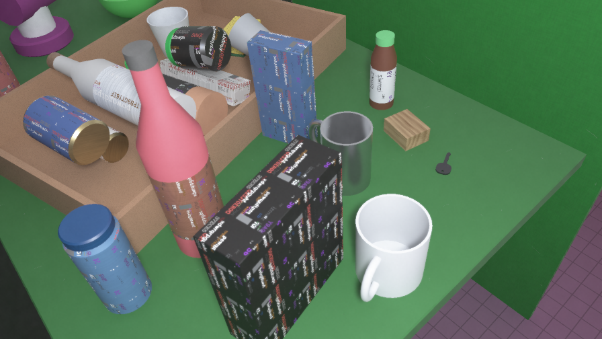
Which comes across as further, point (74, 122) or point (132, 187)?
point (132, 187)

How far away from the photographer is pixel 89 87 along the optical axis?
76.3 centimetres

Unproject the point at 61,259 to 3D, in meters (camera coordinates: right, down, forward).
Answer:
(-0.334, 0.126, 0.665)

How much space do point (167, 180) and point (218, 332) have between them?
0.632ft

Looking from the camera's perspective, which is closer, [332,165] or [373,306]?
[332,165]

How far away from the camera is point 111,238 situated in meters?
0.52

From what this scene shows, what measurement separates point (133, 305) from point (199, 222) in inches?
5.00

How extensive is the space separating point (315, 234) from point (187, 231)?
18.4 centimetres

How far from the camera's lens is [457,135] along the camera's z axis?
0.79 metres

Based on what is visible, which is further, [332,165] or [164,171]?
[164,171]

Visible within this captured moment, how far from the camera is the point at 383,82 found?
0.81 meters

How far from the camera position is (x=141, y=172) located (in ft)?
2.54

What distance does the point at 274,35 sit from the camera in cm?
69.9

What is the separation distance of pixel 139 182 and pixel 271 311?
1.199 feet

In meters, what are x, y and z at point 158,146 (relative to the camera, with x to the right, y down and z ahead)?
(-0.153, -0.025, 0.513)

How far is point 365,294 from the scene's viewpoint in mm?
532

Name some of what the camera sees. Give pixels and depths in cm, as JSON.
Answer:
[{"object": "can", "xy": [66, 130], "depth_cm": 69.0}, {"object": "box", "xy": [283, 85], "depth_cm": 71.5}, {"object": "bottle", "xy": [172, 151], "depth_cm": 51.7}, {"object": "jar", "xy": [105, 257], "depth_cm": 51.7}]

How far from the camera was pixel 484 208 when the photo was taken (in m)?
0.68
